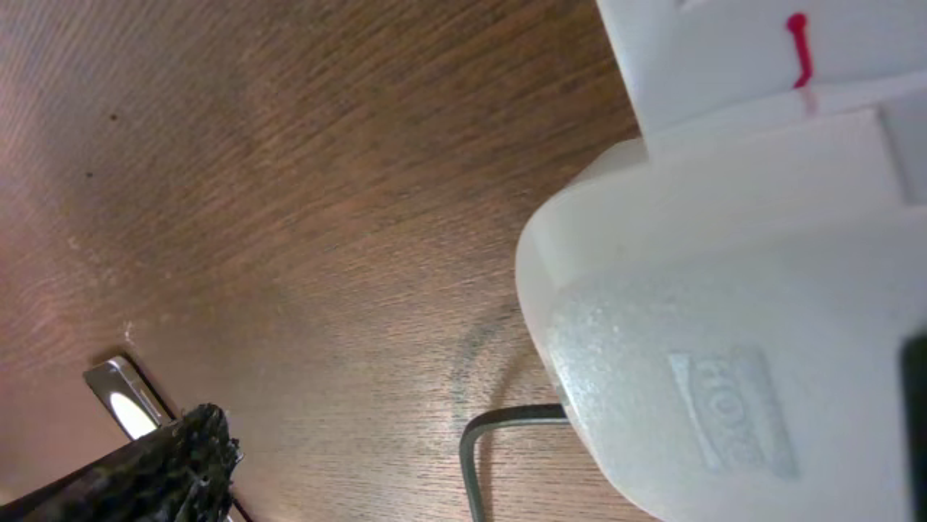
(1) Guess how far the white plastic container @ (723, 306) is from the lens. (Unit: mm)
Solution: Estimated at 44 mm.
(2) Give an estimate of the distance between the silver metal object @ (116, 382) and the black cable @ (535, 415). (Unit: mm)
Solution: That's roughly 273 mm.
